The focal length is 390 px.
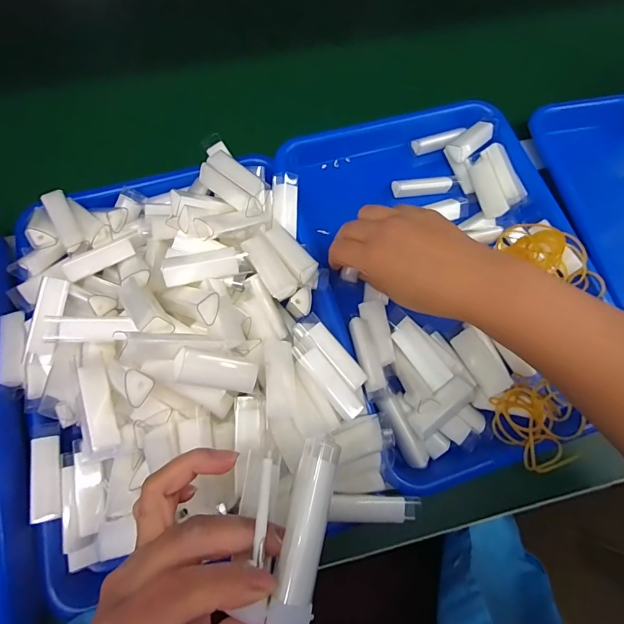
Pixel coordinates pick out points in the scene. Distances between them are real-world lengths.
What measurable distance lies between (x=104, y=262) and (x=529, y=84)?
2.373 ft

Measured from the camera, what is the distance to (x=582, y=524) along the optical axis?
683 millimetres

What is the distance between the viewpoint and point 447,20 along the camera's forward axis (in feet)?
2.11

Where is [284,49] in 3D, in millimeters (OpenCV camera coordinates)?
(-46, -446, 646)

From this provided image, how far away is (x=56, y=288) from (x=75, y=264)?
3.0 centimetres

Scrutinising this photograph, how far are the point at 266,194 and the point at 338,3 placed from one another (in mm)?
498

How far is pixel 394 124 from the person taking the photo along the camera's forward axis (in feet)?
1.32

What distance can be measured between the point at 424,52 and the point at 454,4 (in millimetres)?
76

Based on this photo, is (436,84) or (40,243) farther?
(436,84)

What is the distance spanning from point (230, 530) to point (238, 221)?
219 millimetres

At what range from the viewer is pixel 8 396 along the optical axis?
28.8cm

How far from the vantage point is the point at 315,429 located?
0.905 ft

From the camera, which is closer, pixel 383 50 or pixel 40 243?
pixel 40 243

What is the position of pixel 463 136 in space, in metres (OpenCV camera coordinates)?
(0.154, -0.179, 0.398)

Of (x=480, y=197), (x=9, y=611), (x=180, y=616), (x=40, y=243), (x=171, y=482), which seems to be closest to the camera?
(x=180, y=616)

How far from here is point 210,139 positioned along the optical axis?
35.2cm

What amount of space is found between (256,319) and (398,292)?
110 millimetres

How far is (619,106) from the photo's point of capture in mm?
420

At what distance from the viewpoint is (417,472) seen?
30.8 centimetres

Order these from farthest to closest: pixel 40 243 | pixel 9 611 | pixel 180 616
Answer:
1. pixel 40 243
2. pixel 9 611
3. pixel 180 616

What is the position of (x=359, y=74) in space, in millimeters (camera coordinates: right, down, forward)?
(85, -430, 692)

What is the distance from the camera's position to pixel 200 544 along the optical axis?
0.17m

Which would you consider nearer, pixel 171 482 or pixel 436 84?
pixel 171 482
